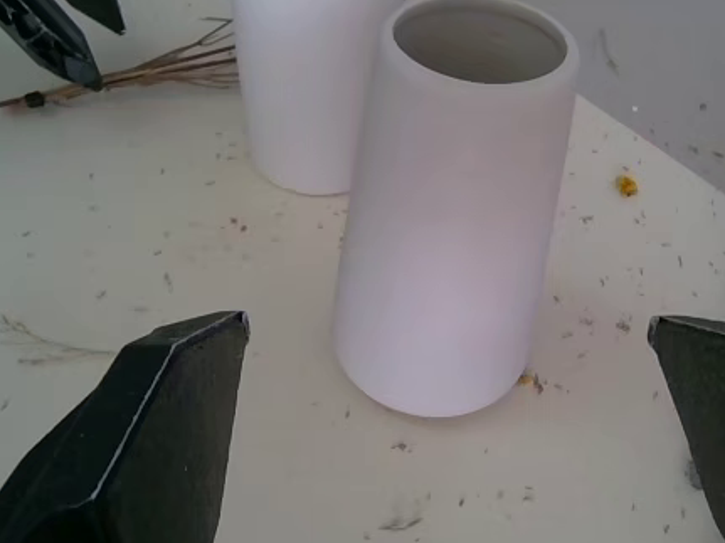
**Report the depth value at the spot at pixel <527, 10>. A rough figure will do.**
20 cm

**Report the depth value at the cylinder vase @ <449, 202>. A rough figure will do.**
20 cm

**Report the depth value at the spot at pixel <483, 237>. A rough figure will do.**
20 cm

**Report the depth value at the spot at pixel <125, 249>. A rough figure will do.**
32 cm

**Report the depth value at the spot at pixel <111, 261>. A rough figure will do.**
31 cm

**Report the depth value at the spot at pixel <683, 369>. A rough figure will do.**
9 cm

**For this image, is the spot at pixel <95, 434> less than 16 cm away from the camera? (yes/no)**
yes

